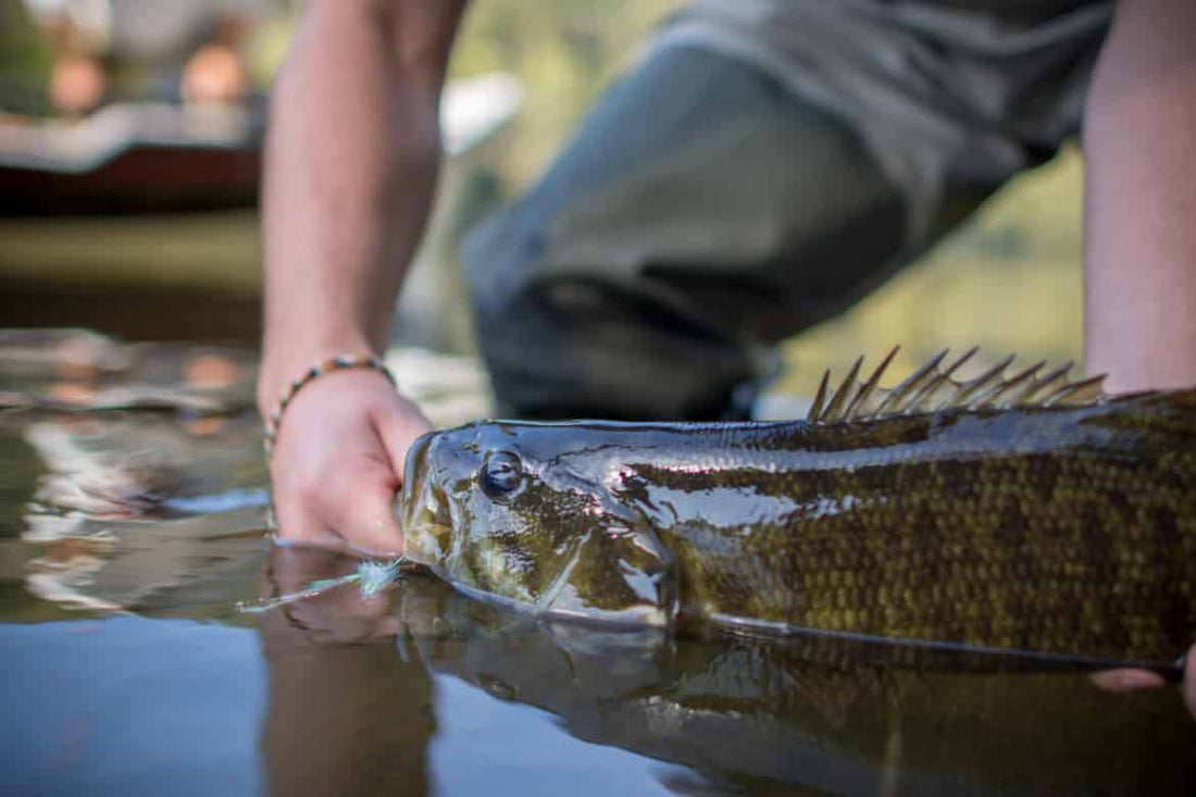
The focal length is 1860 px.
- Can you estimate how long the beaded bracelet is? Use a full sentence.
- Judging from the image, the beaded bracelet is about 6.8 cm long.
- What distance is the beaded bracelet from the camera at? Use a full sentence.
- Measured from the camera, the beaded bracelet is 96.6 cm away.
